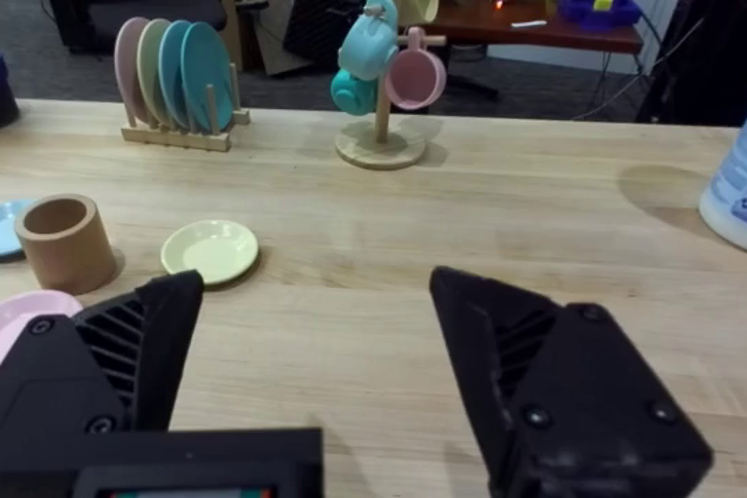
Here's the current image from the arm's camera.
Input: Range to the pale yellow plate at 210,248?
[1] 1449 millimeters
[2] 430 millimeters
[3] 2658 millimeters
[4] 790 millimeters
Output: 2
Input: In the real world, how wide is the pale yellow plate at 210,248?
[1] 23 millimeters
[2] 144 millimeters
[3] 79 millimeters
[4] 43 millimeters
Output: 3
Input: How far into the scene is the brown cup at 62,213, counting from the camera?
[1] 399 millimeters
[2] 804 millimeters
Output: 1
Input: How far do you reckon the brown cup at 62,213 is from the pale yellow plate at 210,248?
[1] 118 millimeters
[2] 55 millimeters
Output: 1
